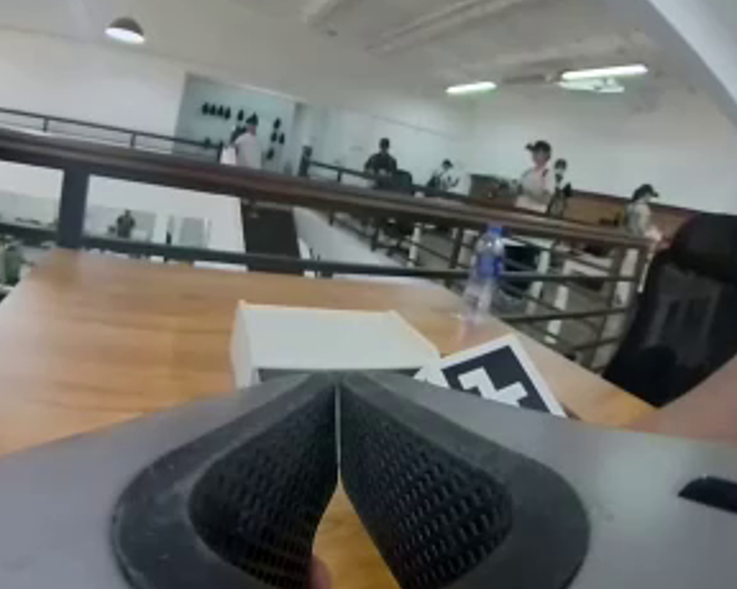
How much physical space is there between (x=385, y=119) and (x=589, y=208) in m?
3.442

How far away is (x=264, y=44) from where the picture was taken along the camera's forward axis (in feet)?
15.728

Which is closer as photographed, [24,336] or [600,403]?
[24,336]

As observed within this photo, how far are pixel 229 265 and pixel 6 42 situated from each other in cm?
628.4

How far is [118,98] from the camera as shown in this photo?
14.566ft

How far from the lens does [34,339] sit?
1.319ft

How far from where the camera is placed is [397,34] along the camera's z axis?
4815mm

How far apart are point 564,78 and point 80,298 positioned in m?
5.714

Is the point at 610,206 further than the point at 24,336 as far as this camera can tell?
Yes

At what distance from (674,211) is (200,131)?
6.595 meters

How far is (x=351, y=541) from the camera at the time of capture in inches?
13.20

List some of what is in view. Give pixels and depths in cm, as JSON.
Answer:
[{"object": "box", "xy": [323, 344], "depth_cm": 49.7}]

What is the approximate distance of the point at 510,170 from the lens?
5.817 metres

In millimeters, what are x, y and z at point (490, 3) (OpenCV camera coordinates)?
(1539, -3272, 3600)

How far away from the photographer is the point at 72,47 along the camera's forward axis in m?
3.802

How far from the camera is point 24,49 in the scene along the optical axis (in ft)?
11.479

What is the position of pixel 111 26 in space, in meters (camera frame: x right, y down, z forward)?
(-3.331, -3.277, 3.491)

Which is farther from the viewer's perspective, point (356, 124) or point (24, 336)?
point (356, 124)
